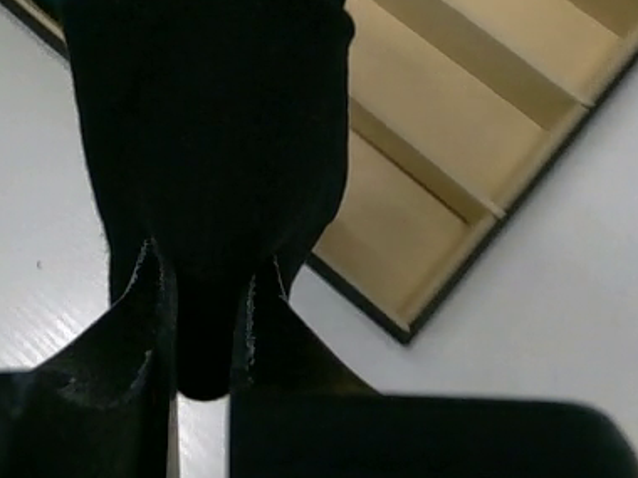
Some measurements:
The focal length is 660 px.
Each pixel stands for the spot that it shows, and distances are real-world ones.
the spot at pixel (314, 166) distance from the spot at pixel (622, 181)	227 mm
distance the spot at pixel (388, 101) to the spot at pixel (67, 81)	162 mm
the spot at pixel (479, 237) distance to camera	267 mm
